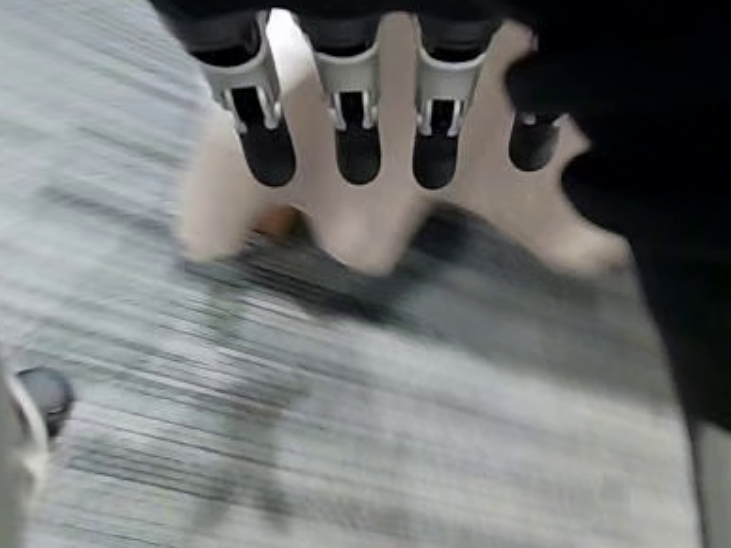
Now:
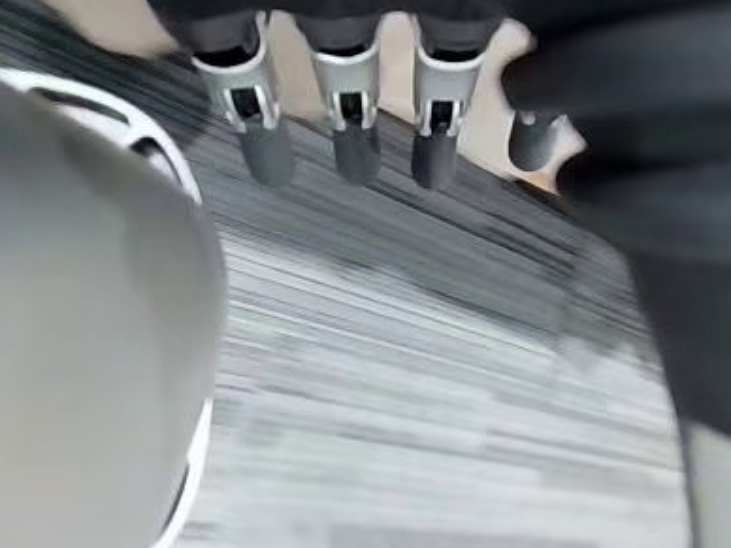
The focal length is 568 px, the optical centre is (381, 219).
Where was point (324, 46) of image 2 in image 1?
on the gripper
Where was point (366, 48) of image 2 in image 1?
on the gripper
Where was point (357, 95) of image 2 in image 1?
on the gripper
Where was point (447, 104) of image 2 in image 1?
on the gripper
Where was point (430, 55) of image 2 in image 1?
on the gripper
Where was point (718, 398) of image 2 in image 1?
on the gripper
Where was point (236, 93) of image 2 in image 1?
on the gripper
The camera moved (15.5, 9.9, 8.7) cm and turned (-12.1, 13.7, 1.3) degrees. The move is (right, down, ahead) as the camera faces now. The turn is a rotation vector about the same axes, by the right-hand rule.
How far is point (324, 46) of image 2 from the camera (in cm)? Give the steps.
Match in image 1: it moves with the camera, so can't triangulate
Estimated depth ~ 13.9 cm
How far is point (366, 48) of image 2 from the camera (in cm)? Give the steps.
Match in image 1: it moves with the camera, so can't triangulate
Estimated depth ~ 14.2 cm
